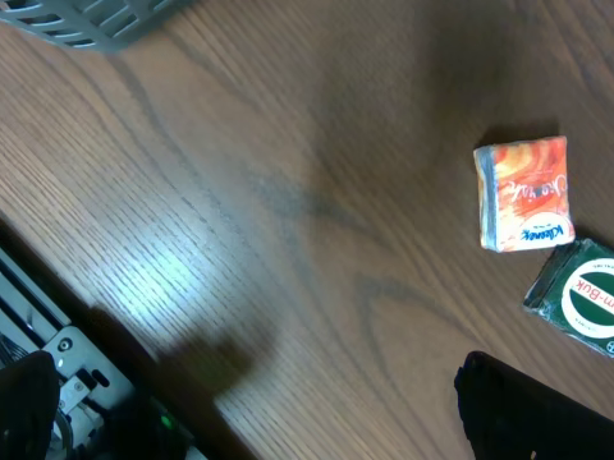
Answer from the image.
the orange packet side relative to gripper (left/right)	right
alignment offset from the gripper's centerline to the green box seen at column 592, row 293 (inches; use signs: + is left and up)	-9.2, -3.5
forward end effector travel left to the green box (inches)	6.5
